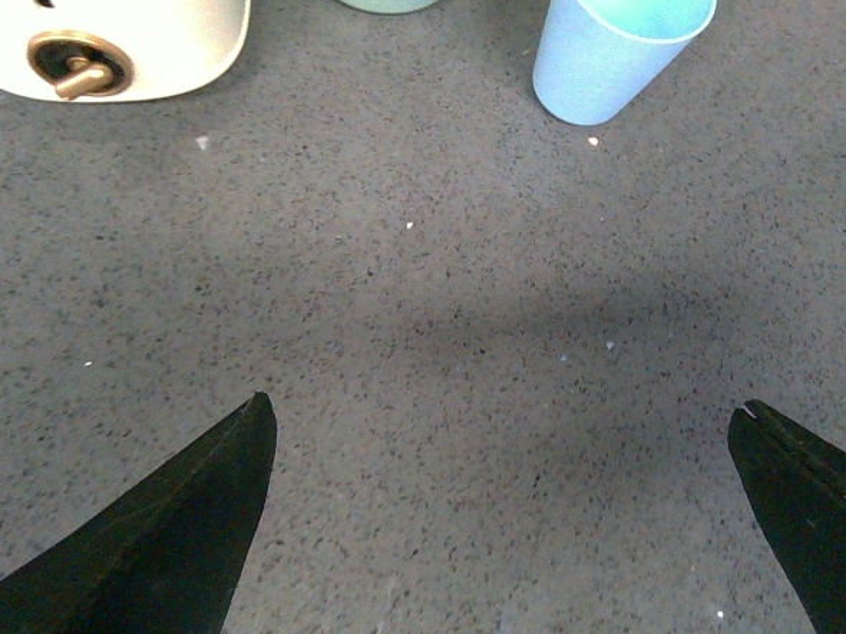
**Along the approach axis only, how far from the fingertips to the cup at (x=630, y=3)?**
Around 269 mm to go.

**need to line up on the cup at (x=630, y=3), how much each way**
Move 91 mm right and 54 mm up.

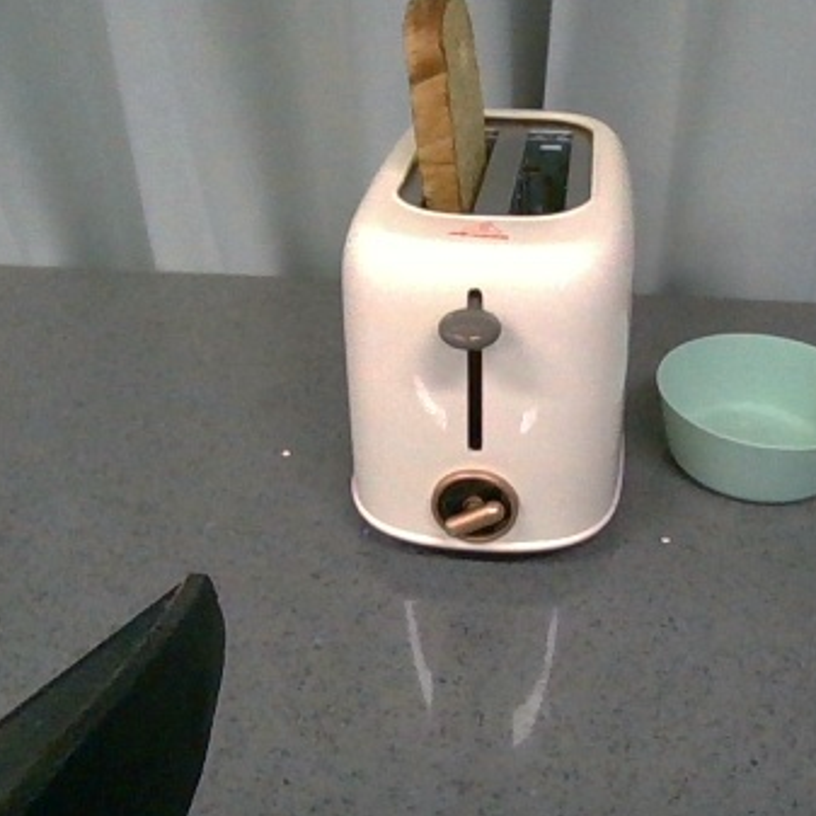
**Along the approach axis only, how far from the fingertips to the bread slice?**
Around 362 mm to go.

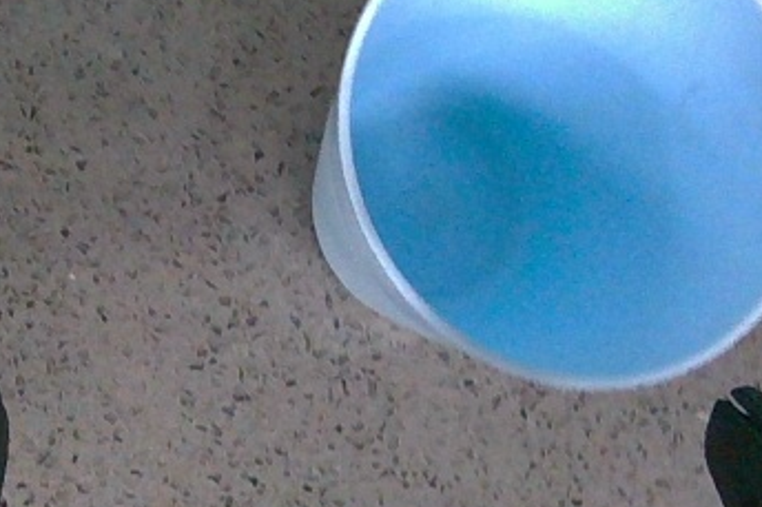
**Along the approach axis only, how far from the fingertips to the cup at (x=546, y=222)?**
Around 97 mm to go.

